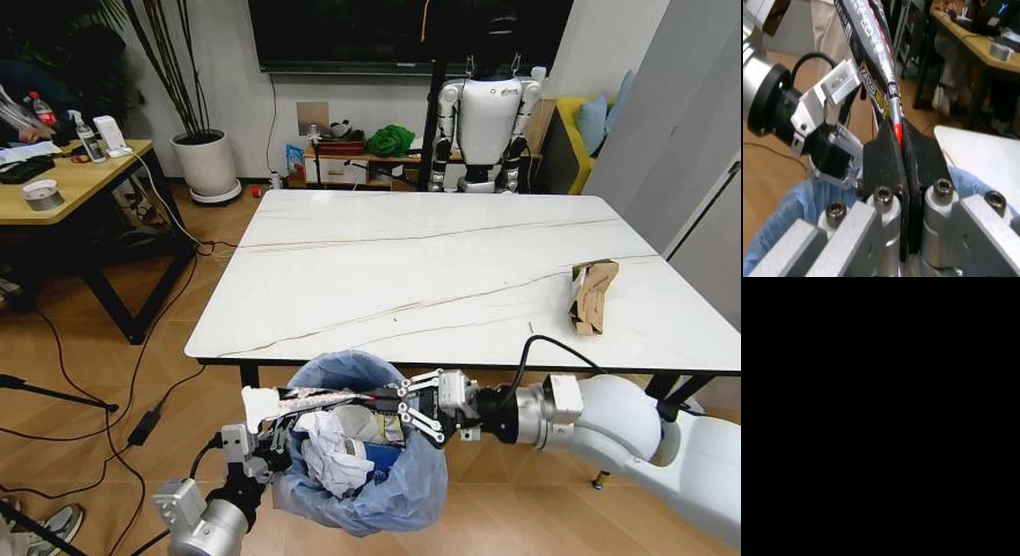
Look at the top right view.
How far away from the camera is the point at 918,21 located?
2211 mm

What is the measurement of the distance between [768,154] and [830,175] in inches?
55.18

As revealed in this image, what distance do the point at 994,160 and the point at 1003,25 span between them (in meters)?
1.56

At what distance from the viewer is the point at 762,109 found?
0.794ft

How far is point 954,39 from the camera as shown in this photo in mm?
1691

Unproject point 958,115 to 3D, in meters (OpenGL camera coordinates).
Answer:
(0.819, 0.190, -2.527)

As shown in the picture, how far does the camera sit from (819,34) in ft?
3.29

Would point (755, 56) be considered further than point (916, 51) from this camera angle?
No

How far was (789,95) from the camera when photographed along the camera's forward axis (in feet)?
0.84

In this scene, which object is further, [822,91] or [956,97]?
[956,97]

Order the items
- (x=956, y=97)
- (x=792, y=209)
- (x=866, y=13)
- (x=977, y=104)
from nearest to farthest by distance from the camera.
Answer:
1. (x=866, y=13)
2. (x=792, y=209)
3. (x=977, y=104)
4. (x=956, y=97)

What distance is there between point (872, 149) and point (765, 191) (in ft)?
4.50

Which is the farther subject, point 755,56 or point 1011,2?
point 1011,2

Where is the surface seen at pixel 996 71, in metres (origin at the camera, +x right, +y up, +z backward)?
(0.653, 0.287, -1.352)

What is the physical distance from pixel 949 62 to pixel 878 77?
2.12m

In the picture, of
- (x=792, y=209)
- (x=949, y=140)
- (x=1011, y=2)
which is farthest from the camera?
(x=1011, y=2)

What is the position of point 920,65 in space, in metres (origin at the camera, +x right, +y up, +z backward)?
(0.373, 0.529, -2.271)

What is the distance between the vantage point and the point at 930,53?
86.57 inches

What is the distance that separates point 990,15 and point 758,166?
5.781ft

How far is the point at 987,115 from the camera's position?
2.27m

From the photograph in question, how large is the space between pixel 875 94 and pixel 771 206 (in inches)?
50.38

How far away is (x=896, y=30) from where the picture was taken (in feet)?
9.96

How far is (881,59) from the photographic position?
0.14 m
